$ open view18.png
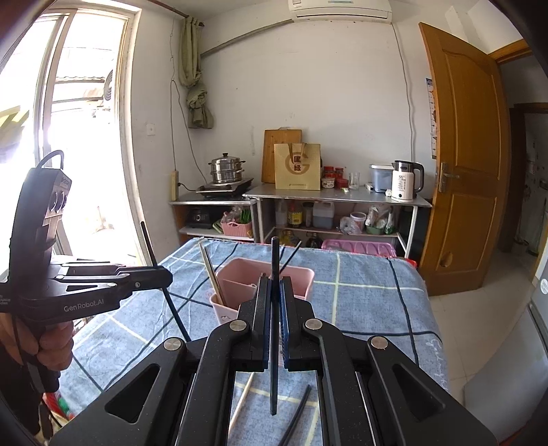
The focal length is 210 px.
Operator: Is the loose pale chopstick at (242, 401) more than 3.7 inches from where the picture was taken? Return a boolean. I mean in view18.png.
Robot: True
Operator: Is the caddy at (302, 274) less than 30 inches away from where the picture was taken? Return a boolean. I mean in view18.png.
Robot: True
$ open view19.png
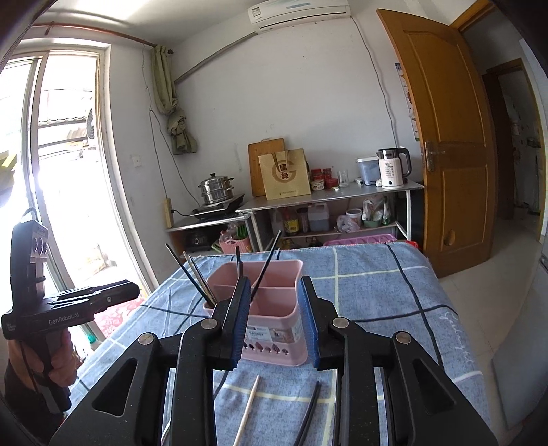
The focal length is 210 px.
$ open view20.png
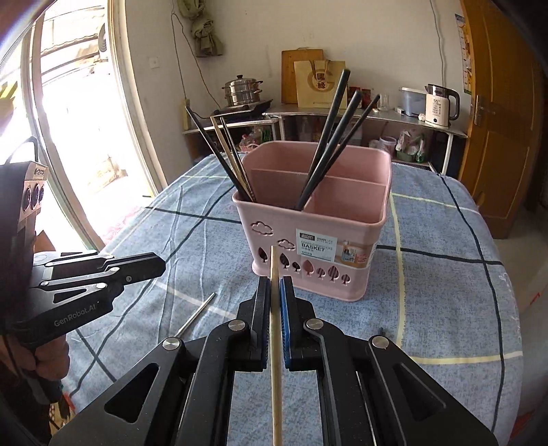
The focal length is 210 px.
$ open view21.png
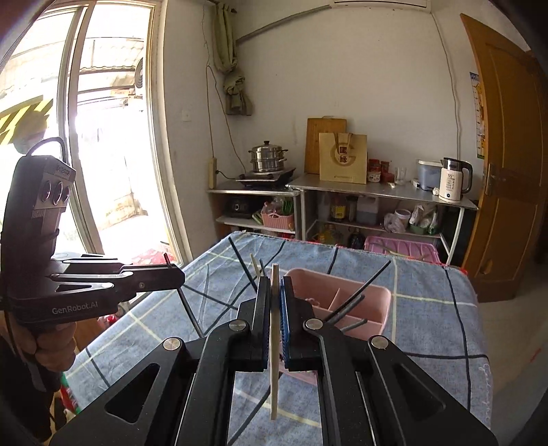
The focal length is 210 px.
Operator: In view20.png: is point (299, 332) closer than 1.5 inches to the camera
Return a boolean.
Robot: False
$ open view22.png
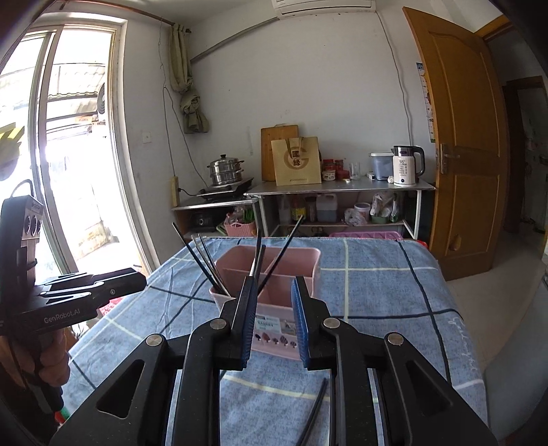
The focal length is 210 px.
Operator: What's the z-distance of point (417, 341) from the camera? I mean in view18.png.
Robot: About 11.2 inches.
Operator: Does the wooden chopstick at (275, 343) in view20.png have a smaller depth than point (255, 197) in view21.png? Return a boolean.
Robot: True
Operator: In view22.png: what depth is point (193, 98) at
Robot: About 58.7 inches.
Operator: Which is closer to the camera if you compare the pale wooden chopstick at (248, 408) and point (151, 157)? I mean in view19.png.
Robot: The pale wooden chopstick at (248, 408).
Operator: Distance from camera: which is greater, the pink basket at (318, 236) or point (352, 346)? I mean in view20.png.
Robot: The pink basket at (318, 236).
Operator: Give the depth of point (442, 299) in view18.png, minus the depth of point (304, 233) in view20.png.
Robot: 38.4 inches.
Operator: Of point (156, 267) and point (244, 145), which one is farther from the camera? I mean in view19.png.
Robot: Point (244, 145).
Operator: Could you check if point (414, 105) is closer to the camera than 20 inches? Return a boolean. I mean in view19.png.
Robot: False
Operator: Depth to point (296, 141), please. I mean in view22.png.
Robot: About 50.8 inches.
